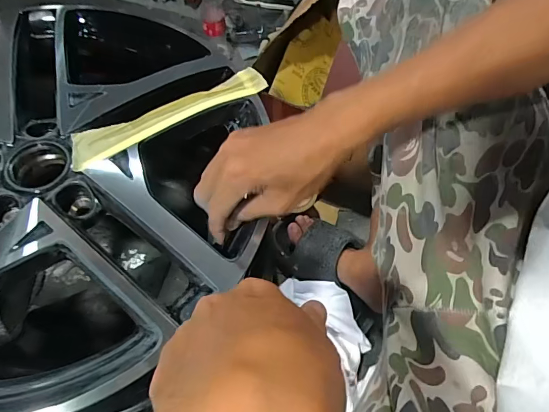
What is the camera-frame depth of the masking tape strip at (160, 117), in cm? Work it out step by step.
Opposite edges: (71, 156), (259, 72)
Actual size across the view ~ 23.0 cm
Apparent size = sqrt((259 - 71)**2 + (156 - 72)**2) = 206 px
Focal length ~ 390 px
Depth = focal length * actual size / apparent size = 390 * 23.0 / 206 = 43.5 cm
